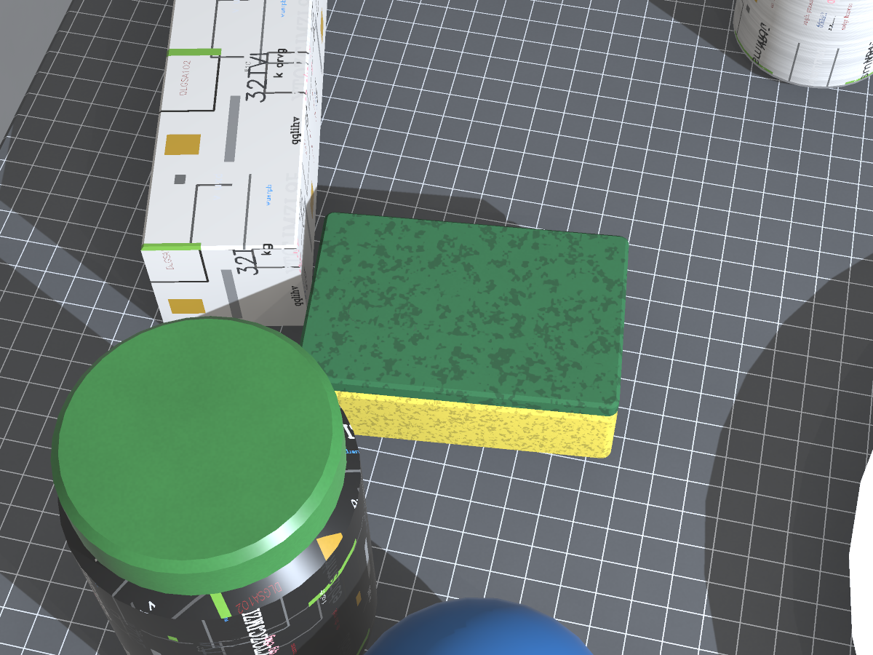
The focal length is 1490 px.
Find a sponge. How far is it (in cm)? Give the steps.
Position in the image: (471, 332)
Opposite edges: (304, 321), (622, 348)
Apparent span = sqrt((622 - 304)^2 + (348 - 321)^2) = 319 px
Real span: about 8.6 cm
Depth = focal length * real span / apparent span = 1490 * 8.6 / 319 = 40.2 cm
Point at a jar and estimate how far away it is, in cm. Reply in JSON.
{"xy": [216, 495], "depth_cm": 30.3}
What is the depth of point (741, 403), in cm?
42.3
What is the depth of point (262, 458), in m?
0.31
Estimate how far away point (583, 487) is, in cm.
41.0
